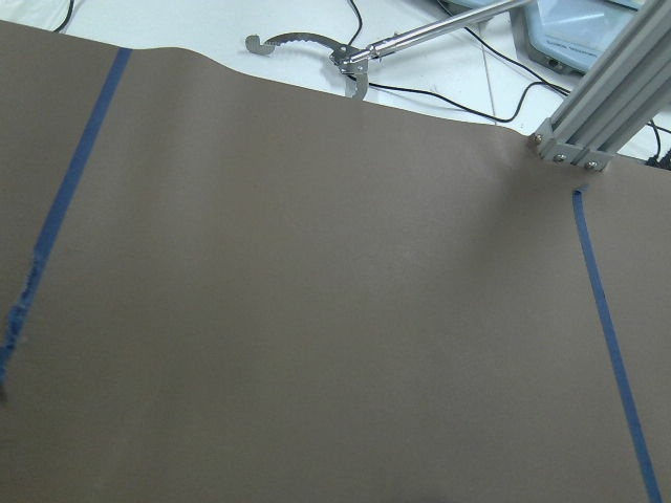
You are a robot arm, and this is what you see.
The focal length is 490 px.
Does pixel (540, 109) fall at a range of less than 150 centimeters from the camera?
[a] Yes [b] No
[a]
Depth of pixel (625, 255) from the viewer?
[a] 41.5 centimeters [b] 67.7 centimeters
[a]
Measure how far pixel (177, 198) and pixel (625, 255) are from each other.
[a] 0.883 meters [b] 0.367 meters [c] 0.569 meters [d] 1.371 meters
[b]
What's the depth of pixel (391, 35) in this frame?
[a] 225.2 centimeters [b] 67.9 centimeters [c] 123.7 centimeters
[b]
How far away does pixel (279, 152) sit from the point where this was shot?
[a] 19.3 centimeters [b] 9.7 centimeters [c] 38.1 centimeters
[c]
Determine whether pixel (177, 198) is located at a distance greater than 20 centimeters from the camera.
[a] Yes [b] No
[a]
